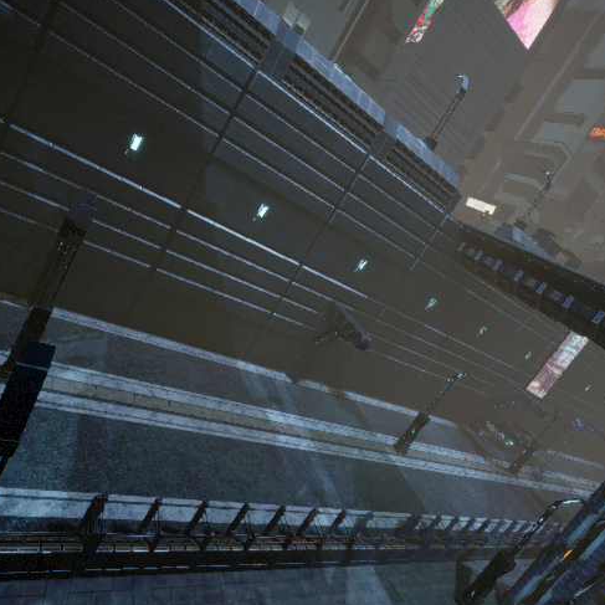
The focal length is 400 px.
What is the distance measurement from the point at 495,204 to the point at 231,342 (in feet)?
151

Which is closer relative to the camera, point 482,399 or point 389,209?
point 389,209

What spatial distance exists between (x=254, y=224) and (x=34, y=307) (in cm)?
896

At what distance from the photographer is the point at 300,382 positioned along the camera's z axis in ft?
73.2

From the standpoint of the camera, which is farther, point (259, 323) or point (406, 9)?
point (406, 9)

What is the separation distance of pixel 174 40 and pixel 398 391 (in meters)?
22.6

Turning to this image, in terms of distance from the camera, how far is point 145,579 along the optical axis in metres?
9.36

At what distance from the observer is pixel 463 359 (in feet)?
89.2

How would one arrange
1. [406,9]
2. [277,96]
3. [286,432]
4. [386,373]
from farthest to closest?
[406,9] > [386,373] > [286,432] > [277,96]

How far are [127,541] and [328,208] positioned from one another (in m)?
14.3

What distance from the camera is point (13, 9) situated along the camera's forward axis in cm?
1204

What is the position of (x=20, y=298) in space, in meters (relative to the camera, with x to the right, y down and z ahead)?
(-10.68, -0.18, 15.84)

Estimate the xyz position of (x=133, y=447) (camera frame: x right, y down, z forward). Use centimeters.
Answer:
(-503, 434, 1240)

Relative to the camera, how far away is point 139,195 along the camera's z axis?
1551 centimetres

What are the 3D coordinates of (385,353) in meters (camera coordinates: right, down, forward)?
(5.17, 3.09, 24.19)

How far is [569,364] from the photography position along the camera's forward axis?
3274cm

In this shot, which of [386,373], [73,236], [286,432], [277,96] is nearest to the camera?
[73,236]

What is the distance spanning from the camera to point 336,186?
18013mm

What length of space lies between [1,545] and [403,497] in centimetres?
1460

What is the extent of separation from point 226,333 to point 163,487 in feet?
29.5

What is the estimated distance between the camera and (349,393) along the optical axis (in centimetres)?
2461

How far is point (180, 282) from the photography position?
58.0ft

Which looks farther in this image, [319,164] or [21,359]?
[319,164]
